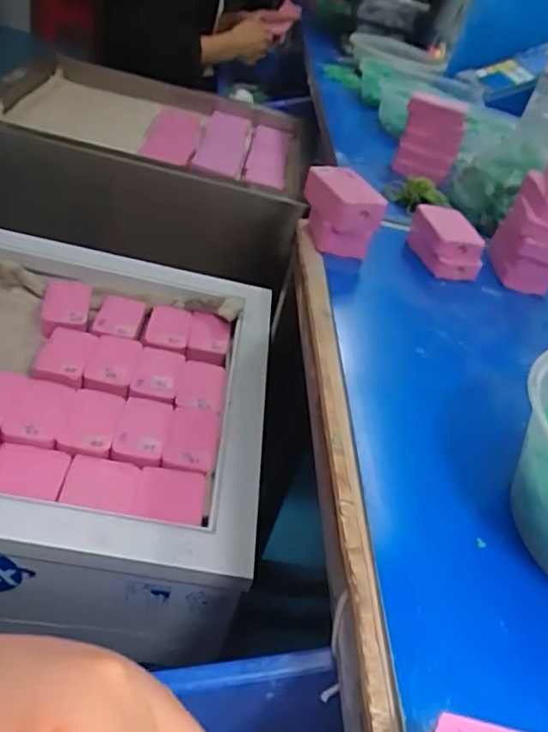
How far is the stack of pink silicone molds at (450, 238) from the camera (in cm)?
58.5
